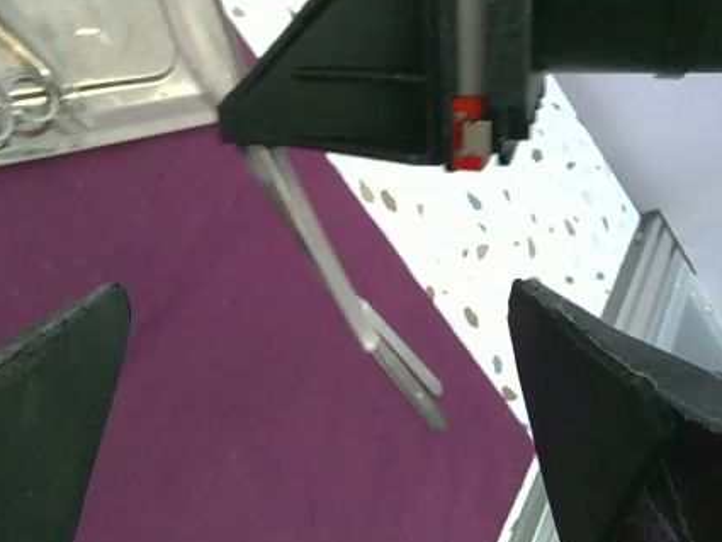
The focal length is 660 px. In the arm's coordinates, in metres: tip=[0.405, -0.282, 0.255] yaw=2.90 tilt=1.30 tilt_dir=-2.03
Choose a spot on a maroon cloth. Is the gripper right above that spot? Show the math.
Maroon cloth: at (264, 454)
Where the gripper would land: (37, 371)
Offset right in the picture ≈ 0.133 m
Offset up in the picture ≈ -0.037 m
Picture right, in the arm's axes = (cos(yaw), sin(yaw)) = (cos(2.90), sin(2.90)) = (-0.971, 0.239)
Picture up, in the arm's axes = (-sin(yaw), cos(yaw)) = (-0.239, -0.971)
Move = offset right × picture right + offset up × picture up = 0.133 × (-0.971, 0.239) + (-0.037) × (-0.239, -0.971) = (-0.120, 0.068) m
New position = tip + move = (0.405, -0.282) + (-0.120, 0.068) = (0.285, -0.214) m
Distance to move = √((-0.120)² + 0.068²) = 0.138 m
Lined up (within 0.02 m)? 0.138 ≥ 0.02, so no
